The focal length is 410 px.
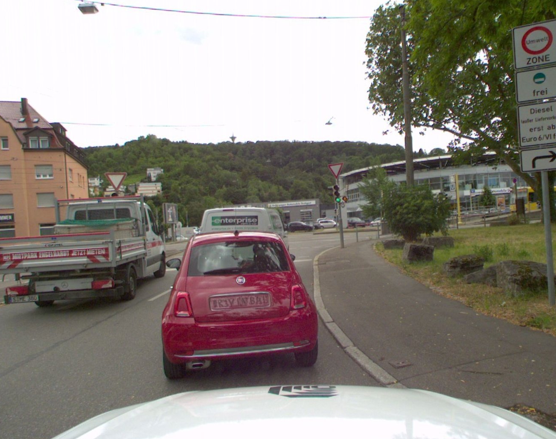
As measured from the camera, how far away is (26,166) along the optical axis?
4784 centimetres

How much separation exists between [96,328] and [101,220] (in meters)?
3.40

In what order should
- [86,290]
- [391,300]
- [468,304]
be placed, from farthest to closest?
[86,290] > [391,300] > [468,304]

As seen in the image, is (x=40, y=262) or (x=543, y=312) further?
(x=40, y=262)

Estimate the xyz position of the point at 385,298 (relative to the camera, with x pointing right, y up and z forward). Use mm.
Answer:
(1964, -1431, 7411)

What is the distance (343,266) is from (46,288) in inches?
296

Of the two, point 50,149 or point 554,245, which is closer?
point 554,245

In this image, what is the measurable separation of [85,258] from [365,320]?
5199mm

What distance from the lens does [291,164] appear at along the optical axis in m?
36.7

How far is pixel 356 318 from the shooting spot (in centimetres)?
613

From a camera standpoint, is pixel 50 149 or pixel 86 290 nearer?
pixel 86 290

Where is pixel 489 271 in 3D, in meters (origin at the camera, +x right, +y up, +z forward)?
(4.05, -0.98, 7.68)

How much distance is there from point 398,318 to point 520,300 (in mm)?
1874

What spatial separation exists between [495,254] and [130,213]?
33.1 ft

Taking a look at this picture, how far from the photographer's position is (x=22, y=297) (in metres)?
7.88

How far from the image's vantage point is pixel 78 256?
7745mm

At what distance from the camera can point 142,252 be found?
10.1 meters

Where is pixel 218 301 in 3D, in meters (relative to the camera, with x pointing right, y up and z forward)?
(-0.58, -0.81, 4.12)

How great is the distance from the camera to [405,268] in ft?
33.8

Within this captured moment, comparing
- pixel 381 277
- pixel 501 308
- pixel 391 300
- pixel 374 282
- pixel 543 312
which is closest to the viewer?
pixel 543 312

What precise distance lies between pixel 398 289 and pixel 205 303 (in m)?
5.19

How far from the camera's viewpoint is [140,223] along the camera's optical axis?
34.8ft

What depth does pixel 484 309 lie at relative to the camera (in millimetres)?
6028
